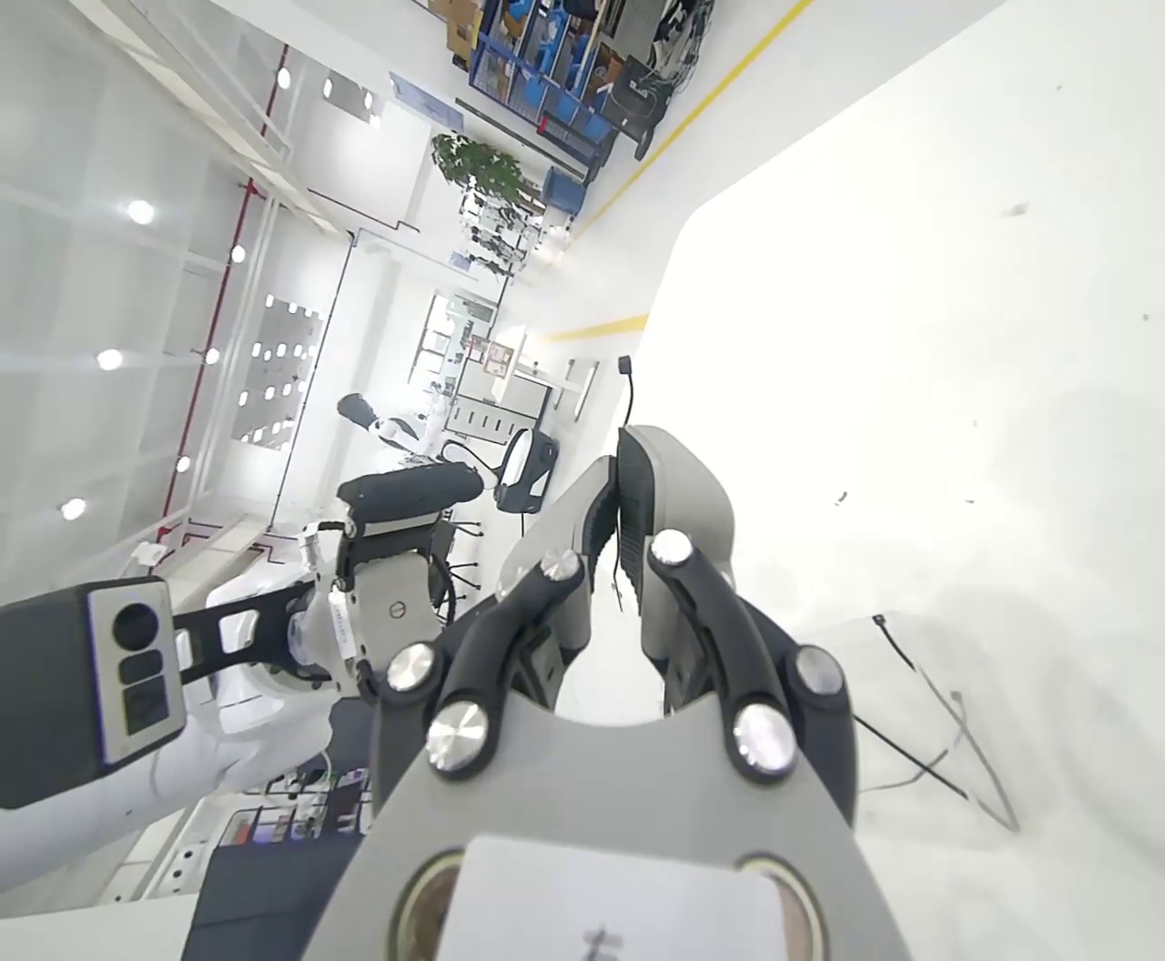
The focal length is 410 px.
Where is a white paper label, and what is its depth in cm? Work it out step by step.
Pixel: (523, 899)
Opposite edges: (453, 898), (778, 898)
Size in pixels = 778 - 453 = 325 px
Real size ≈ 3.6 cm
Distance from the camera = focal length * real size / size in pixels = 410 * 3.6 / 325 = 4.5 cm
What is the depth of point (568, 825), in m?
0.051
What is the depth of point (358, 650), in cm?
20.8
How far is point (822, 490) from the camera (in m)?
0.318
